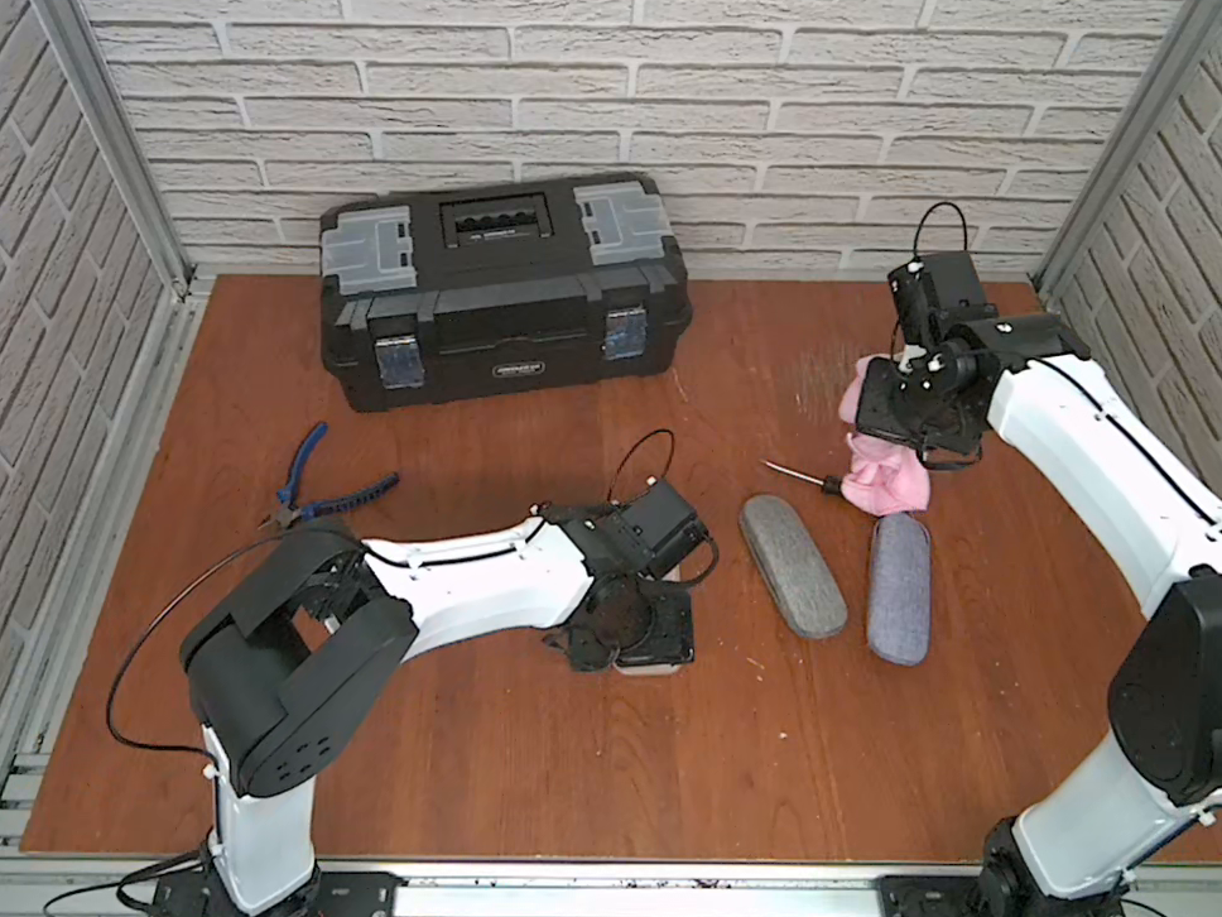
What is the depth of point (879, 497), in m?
0.879
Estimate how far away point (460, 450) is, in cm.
105.6
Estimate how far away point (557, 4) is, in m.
0.974
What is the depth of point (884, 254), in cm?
124.8
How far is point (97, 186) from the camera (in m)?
1.074
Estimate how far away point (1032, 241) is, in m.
1.232
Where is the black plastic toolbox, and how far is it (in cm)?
(495, 289), 97.4 cm
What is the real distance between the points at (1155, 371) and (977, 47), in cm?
42.5
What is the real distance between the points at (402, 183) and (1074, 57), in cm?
80.0
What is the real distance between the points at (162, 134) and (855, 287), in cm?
90.3
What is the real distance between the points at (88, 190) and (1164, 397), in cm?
125.1
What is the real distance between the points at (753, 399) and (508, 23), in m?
0.517
